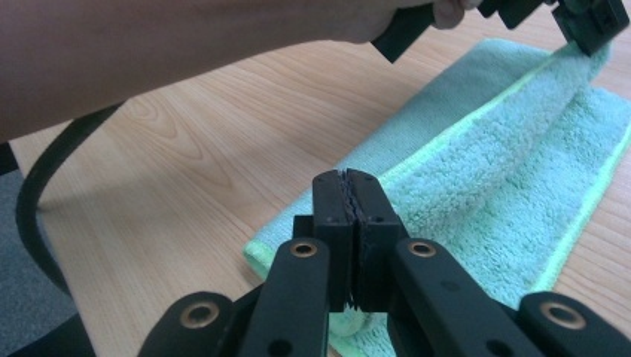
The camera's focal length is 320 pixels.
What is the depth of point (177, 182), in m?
0.215
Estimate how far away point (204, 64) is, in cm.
15.2
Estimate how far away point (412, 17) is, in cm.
17.5
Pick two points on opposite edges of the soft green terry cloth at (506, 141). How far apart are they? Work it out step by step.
Real size ≈ 13.1 cm
Endpoints: (437, 78), (589, 217)
Size in pixels = √((589 − 437)² + (217 − 78)²) = 206 px
